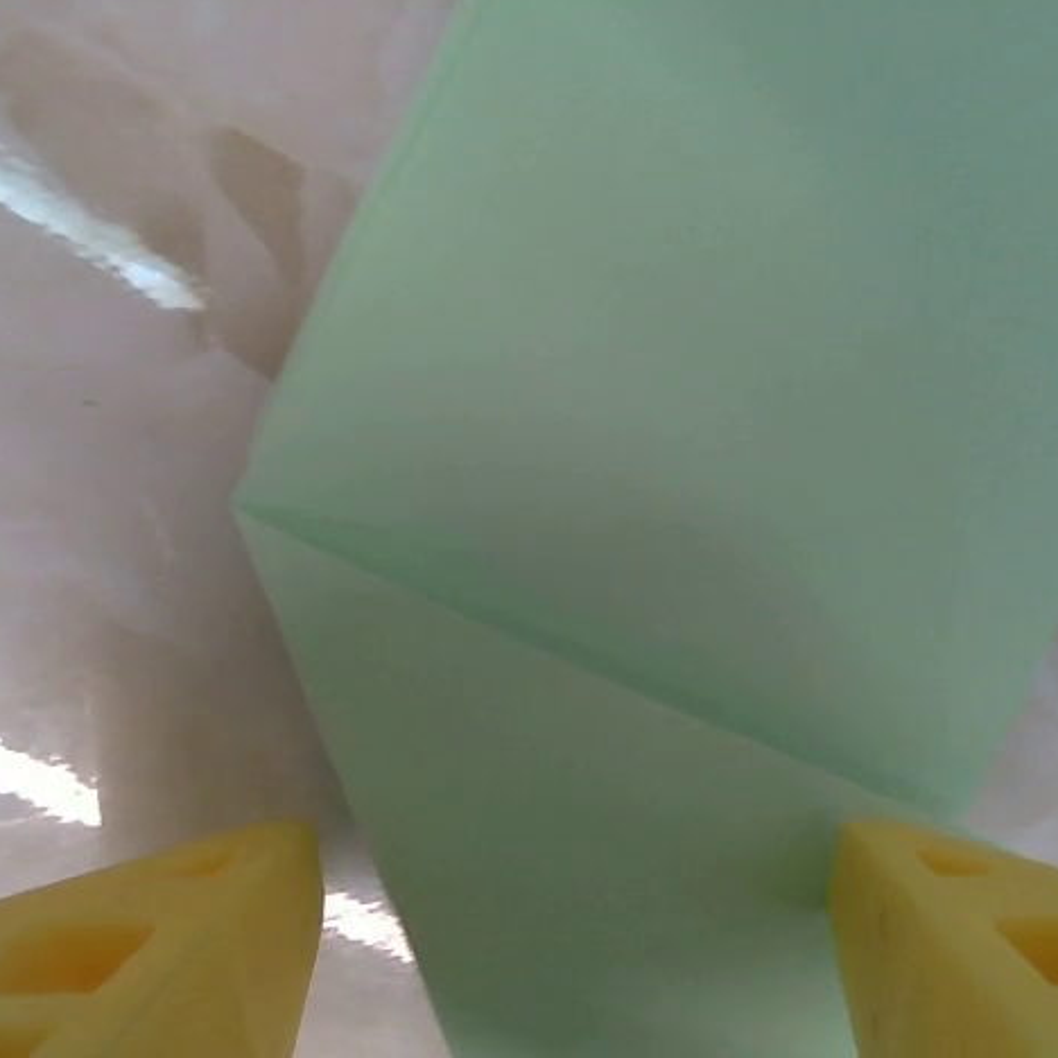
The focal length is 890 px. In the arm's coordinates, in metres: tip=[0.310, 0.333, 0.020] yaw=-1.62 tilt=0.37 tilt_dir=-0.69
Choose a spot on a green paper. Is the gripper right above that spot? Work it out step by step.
Green paper: at (756, 324)
Where the gripper would land: (560, 821)
Offset right in the image ≈ 0.021 m
Offset up in the image ≈ 0.056 m
Image right, in the arm's axes = (cos(yaw), sin(yaw)) = (cos(-1.62), sin(-1.62)) = (-0.049, -0.999)
Image up, in the arm's axes = (-sin(yaw), cos(yaw)) = (0.999, -0.049)
Move = offset right × image right + offset up × image up = 0.021 × (-0.049, -0.999) + 0.056 × (0.999, -0.049) = (0.055, -0.024) m
New position = tip + move = (0.310, 0.333) + (0.055, -0.024) = (0.365, 0.309) m
Distance to move = √(0.055² + (-0.024)²) = 0.060 m
Lined up (within 0.02 m)? 0.060 ≥ 0.02, so no
